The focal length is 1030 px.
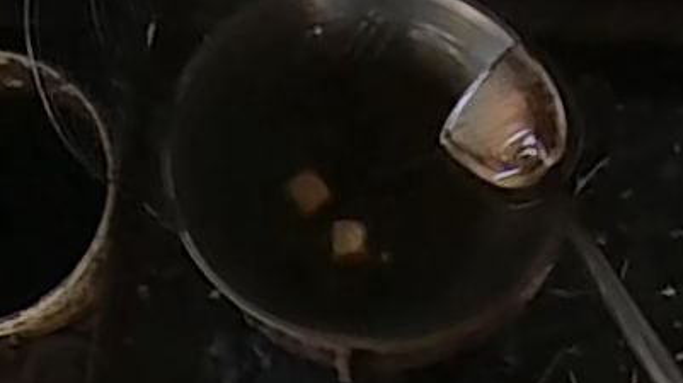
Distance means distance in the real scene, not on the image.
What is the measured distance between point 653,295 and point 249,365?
0.37 meters

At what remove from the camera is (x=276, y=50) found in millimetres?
788

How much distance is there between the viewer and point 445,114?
0.81 metres

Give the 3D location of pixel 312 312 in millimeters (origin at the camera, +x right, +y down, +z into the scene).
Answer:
(-21, 88, 757)

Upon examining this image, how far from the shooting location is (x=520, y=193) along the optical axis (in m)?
0.76

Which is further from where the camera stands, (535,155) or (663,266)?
(663,266)

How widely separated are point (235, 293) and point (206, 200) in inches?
2.83

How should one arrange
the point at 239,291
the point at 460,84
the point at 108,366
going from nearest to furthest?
1. the point at 239,291
2. the point at 460,84
3. the point at 108,366

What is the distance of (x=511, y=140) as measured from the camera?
2.490 feet

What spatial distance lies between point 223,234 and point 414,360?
0.16 meters

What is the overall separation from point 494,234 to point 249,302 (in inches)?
7.40

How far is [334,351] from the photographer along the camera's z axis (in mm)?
739

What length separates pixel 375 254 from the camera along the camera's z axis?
788mm

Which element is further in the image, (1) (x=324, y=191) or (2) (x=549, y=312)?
(2) (x=549, y=312)

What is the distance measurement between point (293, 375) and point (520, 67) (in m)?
0.30

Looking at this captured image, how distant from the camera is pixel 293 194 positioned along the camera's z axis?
30.97 inches

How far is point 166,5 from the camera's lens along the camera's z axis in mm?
1243

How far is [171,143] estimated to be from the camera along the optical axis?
742 millimetres

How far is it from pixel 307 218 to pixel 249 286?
81mm

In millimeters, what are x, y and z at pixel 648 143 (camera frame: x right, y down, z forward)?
(286, -45, 969)

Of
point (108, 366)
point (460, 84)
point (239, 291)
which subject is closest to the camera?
point (239, 291)

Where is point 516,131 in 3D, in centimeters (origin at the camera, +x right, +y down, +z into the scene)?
(12.8, -4.4, 75.7)

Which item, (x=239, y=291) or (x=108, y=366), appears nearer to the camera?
(x=239, y=291)
